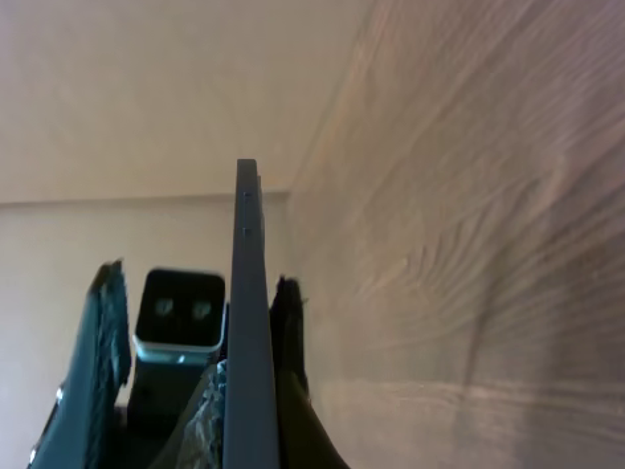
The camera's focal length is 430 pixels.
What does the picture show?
A long dark bar stands in front of a brown wood-grain surface and pale beige areas, with black and bluish objects at the lower left.
Which is farther out, the spot at (350,44) or the spot at (584,81)? Answer in a sentence.
Between the spot at (350,44) and the spot at (584,81), the greater distance from the camera belongs to the spot at (350,44).
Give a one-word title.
Woodgrain
Using depth, how far is the spot at (584,81) from the spot at (188,199)? Answer in a sentence.
Going straight from the spot at (584,81) to the spot at (188,199) covers 0.808 metres.
Say the depth of the point at pixel (246,273). Answer in a sentence.
In camera coordinates, the point at pixel (246,273) has a depth of 0.100 metres.
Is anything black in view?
Yes, there is a black object with two paler spots at the lower left.
